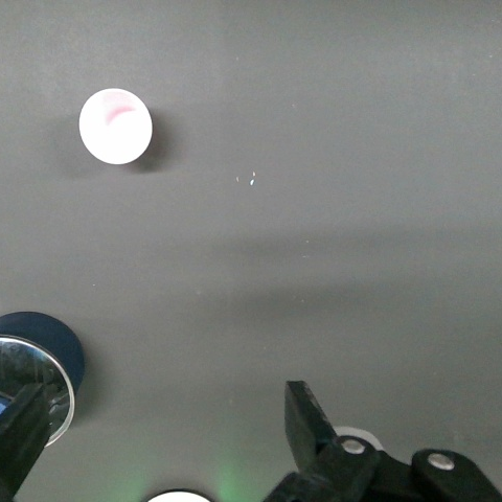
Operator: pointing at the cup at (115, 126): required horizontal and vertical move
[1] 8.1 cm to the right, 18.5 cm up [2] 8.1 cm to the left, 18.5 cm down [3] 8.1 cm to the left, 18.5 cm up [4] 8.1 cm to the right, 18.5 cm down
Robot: 3
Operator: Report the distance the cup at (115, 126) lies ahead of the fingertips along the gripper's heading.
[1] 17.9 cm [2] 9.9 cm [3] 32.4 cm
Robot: 3
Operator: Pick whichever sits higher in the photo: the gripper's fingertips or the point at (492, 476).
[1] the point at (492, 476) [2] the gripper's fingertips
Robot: 2
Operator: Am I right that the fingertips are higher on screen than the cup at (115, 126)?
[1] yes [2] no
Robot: 2
